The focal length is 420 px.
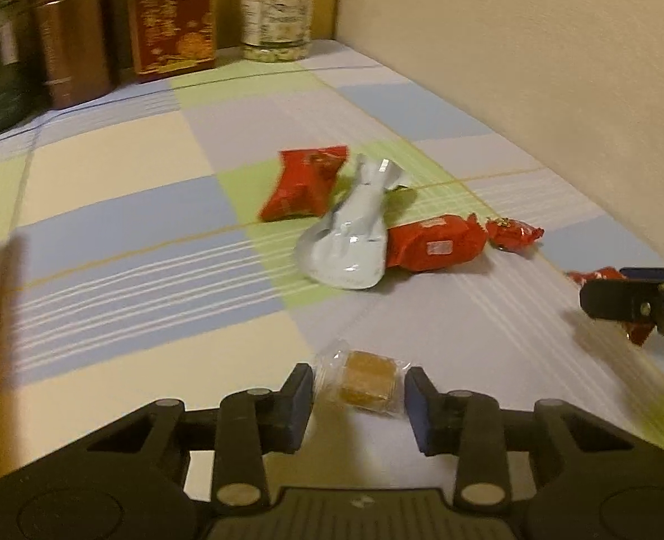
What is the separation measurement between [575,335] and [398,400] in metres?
0.127

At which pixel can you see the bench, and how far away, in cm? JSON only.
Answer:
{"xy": [148, 277], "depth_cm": 23.0}

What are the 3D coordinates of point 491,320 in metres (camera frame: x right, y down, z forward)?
(0.089, 0.029, 0.222)

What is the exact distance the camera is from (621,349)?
0.682 ft

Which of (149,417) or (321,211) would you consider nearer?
(149,417)

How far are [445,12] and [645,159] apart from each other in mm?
295

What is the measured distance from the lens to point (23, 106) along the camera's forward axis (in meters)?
0.389

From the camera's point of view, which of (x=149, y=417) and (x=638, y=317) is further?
(x=638, y=317)

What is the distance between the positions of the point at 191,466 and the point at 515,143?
420 mm

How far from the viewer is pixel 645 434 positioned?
0.540 feet

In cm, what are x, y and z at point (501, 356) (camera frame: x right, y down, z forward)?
(8.9, 4.5, 20.4)

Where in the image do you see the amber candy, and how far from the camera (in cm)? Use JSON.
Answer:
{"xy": [365, 384], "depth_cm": 15.9}

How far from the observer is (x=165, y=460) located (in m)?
0.073

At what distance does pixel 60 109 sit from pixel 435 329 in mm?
500

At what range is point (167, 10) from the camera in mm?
413

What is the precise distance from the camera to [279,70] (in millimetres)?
501

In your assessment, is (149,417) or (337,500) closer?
(337,500)

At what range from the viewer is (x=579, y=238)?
11.28 inches

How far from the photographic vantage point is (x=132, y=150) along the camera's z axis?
1.107ft
